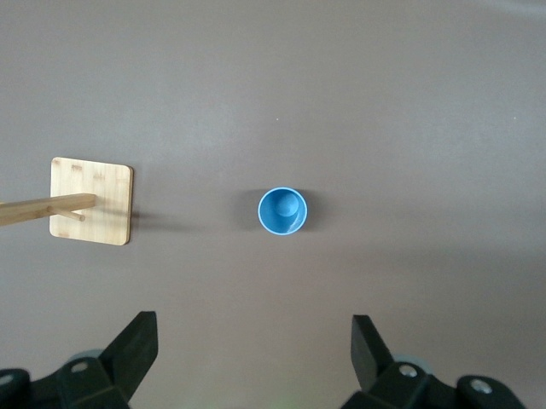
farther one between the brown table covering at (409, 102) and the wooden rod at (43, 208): the brown table covering
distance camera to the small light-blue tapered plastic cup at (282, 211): 635 millimeters
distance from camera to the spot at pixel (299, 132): 621 millimeters
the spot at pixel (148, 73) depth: 623 millimeters
